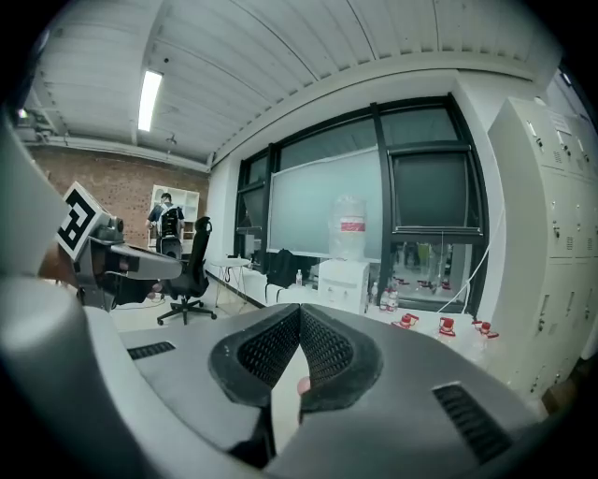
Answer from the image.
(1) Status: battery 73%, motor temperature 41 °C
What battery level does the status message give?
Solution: 73%
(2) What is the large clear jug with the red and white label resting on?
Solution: It is resting on top of a white water dispenser.
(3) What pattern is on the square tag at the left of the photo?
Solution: It has a blocky black and white pattern, like a printed marker.
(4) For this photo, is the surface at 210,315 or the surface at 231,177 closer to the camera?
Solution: the surface at 210,315
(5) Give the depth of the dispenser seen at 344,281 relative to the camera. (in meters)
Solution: 0.85 m
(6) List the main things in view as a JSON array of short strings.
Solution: ["gripper", "office chair", "person", "lockers", "windows", "water dispenser", "bottles", "ceiling light", "brick wall", "shelf"]
